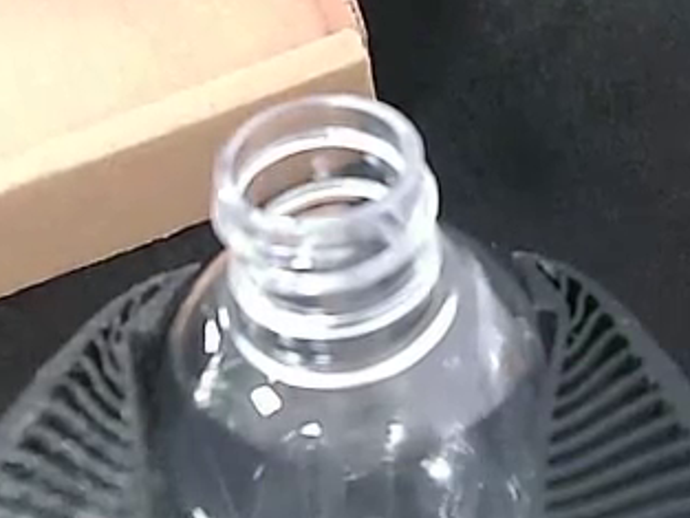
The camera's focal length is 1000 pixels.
Prompt: the depth at the spot at pixel (250, 373)?
Response: 10.9 cm

Prompt: How far is the spot at pixel (144, 49) from me, looking through this camera?
Response: 24.1 cm

Prompt: How far from the camera would you say the spot at pixel (633, 115) is?
Response: 22.7 cm

Prompt: What distance separates the spot at pixel (607, 190) from the camera?
Response: 22.4 cm

Prompt: From where this photo was taken, how far away is the spot at pixel (475, 20)?
Response: 23.7 cm

